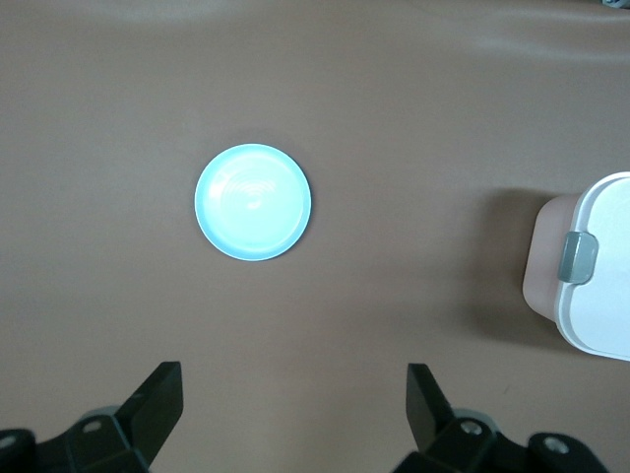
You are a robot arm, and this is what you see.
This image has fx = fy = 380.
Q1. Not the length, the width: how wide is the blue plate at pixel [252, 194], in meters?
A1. Best guess: 0.184 m.

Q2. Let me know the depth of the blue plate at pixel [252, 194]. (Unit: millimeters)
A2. About 617 mm from the camera.

